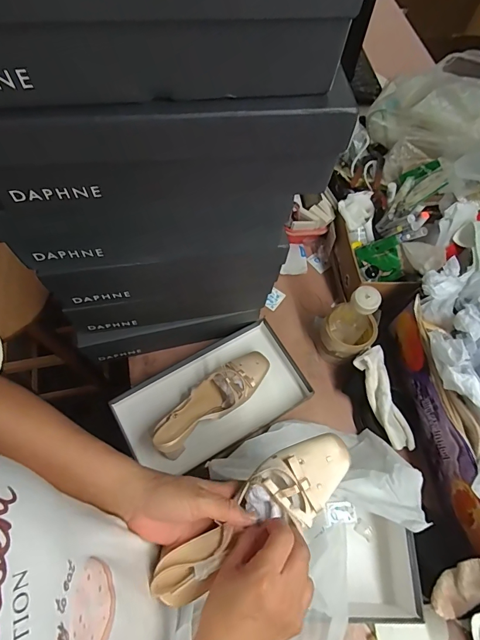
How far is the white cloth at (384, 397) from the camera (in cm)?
61.9
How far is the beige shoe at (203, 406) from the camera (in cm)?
62.2
